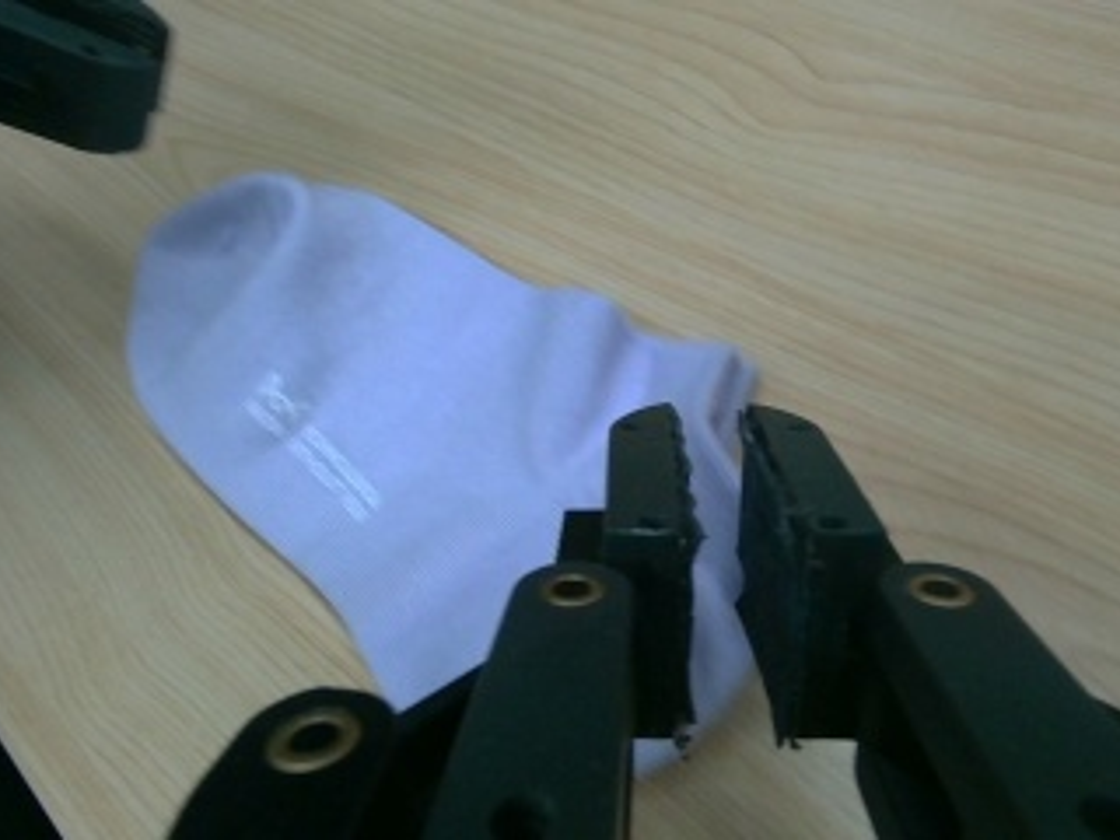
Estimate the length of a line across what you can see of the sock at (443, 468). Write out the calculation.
True size: about 8.9 cm
Edges: (363, 656), (521, 286)
Size in pixels = sqrt((521 - 363)^2 + (656 - 286)^2) = 402 px
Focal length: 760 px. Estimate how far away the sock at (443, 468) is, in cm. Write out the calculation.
Depth = focal length * true size / size in pixels = 760 * 8.9 / 402 = 16.8 cm
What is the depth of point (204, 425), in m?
0.177
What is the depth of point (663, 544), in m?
0.076
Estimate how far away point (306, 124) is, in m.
0.245
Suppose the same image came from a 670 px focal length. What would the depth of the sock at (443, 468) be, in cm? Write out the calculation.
Depth = focal length * true size / size in pixels = 670 * 8.9 / 402 = 14.8 cm
